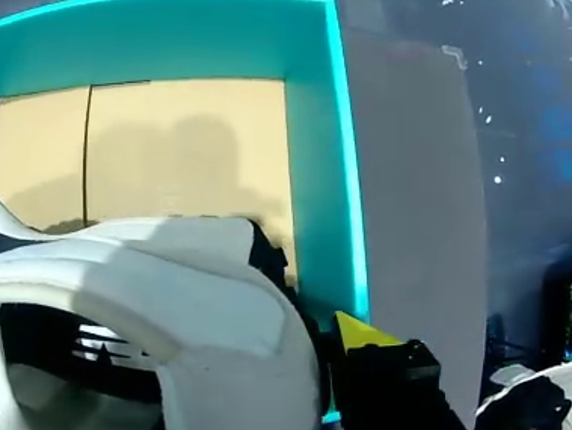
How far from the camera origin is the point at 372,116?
1.162 ft

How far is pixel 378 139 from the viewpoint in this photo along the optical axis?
35.4 cm

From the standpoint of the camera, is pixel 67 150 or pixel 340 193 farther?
pixel 67 150

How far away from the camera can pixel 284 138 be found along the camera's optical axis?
12.69 inches

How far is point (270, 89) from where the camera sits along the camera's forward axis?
32.1cm

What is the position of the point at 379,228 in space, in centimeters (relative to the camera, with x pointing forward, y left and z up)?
(34.9, -10.4, -1.6)

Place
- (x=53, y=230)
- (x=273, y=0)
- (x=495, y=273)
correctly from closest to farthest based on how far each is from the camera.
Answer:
(x=273, y=0) < (x=53, y=230) < (x=495, y=273)

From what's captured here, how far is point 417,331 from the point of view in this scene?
1.156 feet

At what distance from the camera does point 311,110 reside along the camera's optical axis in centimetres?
24.4

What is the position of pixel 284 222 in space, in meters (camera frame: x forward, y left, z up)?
(0.318, 0.002, -0.007)

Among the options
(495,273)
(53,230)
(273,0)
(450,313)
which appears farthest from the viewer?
(495,273)

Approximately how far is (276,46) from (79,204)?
9.51 inches

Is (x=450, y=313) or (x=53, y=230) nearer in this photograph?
(x=53, y=230)

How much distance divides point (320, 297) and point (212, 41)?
0.23 meters

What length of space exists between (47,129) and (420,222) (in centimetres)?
43.9

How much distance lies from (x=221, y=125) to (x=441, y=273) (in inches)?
12.30

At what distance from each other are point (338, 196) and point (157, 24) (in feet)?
0.62

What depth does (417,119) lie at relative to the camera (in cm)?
36.9

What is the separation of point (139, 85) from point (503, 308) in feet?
5.07

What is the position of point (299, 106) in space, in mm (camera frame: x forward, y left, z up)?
(274, -11, 97)

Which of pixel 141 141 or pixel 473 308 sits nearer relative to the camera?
pixel 141 141

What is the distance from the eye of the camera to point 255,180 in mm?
314

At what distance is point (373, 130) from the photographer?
0.35 metres
